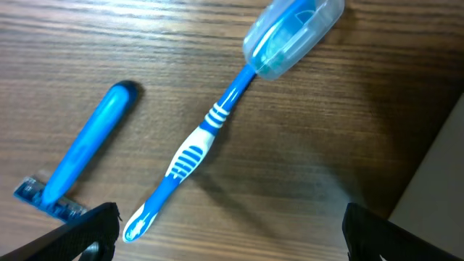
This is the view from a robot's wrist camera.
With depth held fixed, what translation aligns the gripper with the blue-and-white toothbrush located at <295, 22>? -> Right: 2.1 centimeters; up: 7.1 centimeters
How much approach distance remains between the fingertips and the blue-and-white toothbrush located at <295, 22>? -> 1.2 centimeters
